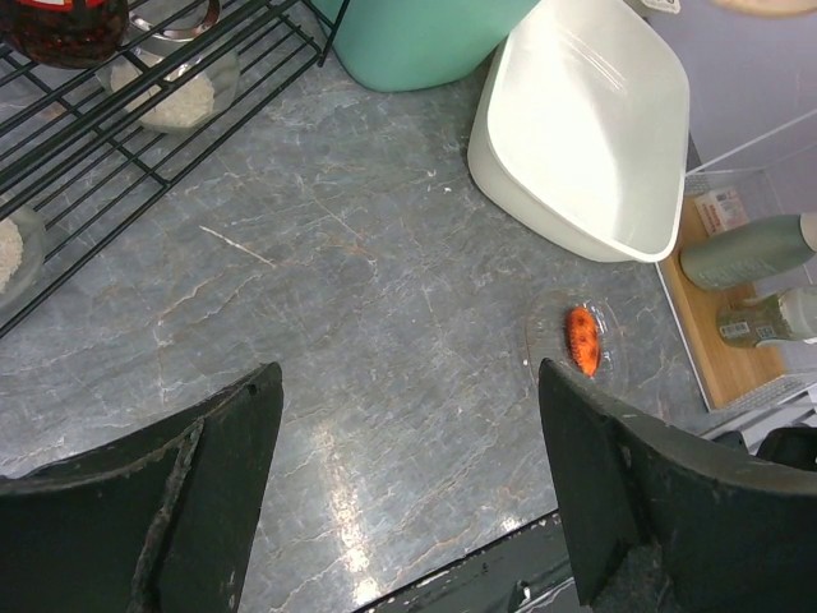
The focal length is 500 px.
Picture this frame reflected across its horizontal center line. On which side of the red-lidded jar near x=60, y=32, left or right, does the orange scrap near x=582, y=331 land?
Right.
From the camera's view, to sweep the red-lidded jar near x=60, y=32 away from the gripper, do you sweep to the right?
No.
Which of the red-lidded jar near x=60, y=32 or the orange scrap near x=582, y=331 could the wrist camera touch with a shorter straight move?
The red-lidded jar.
When a scanner sweeps this picture from top to bottom, does it reach the red-lidded jar near x=60, y=32 earlier than the orange scrap near x=582, y=331?
Yes.
To blur out the orange scrap near x=582, y=331 for privacy, which half of the image should I blur, right or left?
Right.
